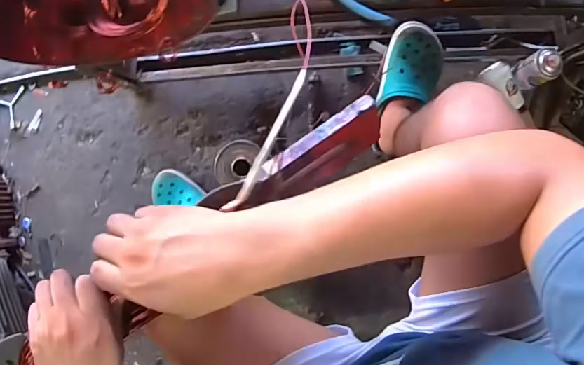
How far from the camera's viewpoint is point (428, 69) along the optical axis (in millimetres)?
773

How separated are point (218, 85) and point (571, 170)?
786mm

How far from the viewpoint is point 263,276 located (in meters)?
0.299

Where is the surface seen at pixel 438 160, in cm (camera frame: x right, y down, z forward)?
(9.9, -1.3, 28.2)

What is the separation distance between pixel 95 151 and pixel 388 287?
28.76 inches

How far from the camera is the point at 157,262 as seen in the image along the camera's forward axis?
0.998 ft

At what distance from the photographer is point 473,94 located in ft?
1.263

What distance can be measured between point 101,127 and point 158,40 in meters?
0.548

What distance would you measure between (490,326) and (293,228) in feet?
0.903

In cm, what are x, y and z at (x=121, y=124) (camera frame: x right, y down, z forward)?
(-40.3, -12.0, 95.0)

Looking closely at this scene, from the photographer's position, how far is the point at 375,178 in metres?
0.287

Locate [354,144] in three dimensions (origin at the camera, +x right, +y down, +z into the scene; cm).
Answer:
(5.9, -3.5, 40.0)

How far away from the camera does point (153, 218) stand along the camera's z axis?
325mm

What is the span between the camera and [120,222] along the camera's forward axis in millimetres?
336

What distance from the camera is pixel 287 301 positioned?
3.018 ft

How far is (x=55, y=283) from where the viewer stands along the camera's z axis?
0.325 meters
